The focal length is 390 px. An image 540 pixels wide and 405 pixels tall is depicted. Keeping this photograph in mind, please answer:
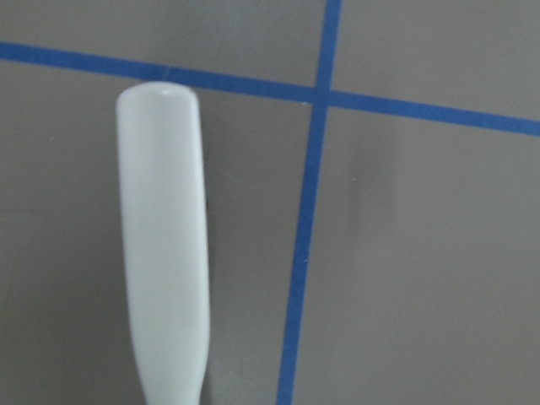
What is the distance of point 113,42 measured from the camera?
25.2 cm

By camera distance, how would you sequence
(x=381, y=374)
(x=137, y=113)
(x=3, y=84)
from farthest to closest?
(x=381, y=374) → (x=3, y=84) → (x=137, y=113)

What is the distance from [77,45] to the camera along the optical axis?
249 millimetres

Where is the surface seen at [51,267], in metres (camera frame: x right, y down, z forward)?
(-0.140, 0.042, 0.248)

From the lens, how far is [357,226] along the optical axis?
269 millimetres

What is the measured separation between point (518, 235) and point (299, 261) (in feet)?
0.529

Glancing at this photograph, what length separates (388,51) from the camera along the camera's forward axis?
0.890ft

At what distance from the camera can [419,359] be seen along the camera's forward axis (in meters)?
0.274

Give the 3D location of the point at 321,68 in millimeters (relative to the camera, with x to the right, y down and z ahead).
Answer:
(34, -91, 267)

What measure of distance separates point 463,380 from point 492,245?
9.9cm

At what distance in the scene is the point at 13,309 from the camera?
24.6cm

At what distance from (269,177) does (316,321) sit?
0.338 feet

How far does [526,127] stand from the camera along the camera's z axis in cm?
28.2

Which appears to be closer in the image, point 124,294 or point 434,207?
point 124,294

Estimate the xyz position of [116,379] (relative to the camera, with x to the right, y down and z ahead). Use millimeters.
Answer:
(-100, 115, 252)

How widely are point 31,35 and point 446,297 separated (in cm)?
32.8

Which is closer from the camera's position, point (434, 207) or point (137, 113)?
point (137, 113)

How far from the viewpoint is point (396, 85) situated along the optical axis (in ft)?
0.892

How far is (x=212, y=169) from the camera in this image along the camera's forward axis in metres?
0.259

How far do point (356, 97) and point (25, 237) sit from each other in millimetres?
235

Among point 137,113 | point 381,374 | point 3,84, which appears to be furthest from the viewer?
point 381,374

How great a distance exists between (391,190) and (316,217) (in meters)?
0.056

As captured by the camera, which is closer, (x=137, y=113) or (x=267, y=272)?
(x=137, y=113)
